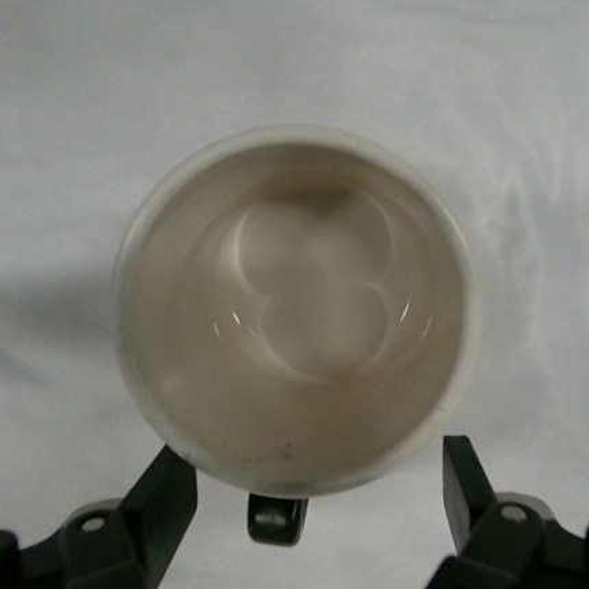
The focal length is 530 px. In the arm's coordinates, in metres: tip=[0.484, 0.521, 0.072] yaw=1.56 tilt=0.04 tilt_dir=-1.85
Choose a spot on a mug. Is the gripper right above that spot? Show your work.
Mug: pixel (296, 302)
Where the gripper would land: (319, 455)
Offset right in the picture ≈ -0.010 m
Offset up in the picture ≈ 0.042 m
Picture right, in the arm's axes = (cos(yaw), sin(yaw)) = (cos(1.56), sin(1.56)) = (0.011, 1.000)
Picture up, in the arm's axes = (-sin(yaw), cos(yaw)) = (-1.000, 0.011)
Move = offset right · picture right + offset up · picture up = -0.010 · (0.011, 1.000) + 0.042 · (-1.000, 0.011) = (-0.042, -0.010) m
New position = tip + move = (0.484, 0.521) + (-0.042, -0.010) = (0.442, 0.511) m
Length of the move = √((-0.042)² + (-0.010)²) = 0.043 m
Lined up (within 0.02 m)? 0.043 ≥ 0.02, so no
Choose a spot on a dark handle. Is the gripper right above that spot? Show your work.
Dark handle: pixel (278, 517)
Where the gripper would land: (319, 455)
Offset right in the picture ≈ -0.014 m
Offset up in the picture ≈ -0.022 m
Picture right, in the arm's axes = (cos(yaw), sin(yaw)) = (cos(1.56), sin(1.56)) = (0.011, 1.000)
Picture up, in the arm's axes = (-sin(yaw), cos(yaw)) = (-1.000, 0.011)
Move = offset right · picture right + offset up · picture up = -0.014 · (0.011, 1.000) + (-0.022) · (-1.000, 0.011) = (0.022, -0.014) m
New position = tip + move = (0.484, 0.521) + (0.022, -0.014) = (0.506, 0.507) m
Length of the move = √(0.022² + (-0.014)²) = 0.026 m
Lined up (within 0.02 m)? 0.026 ≥ 0.02, so no
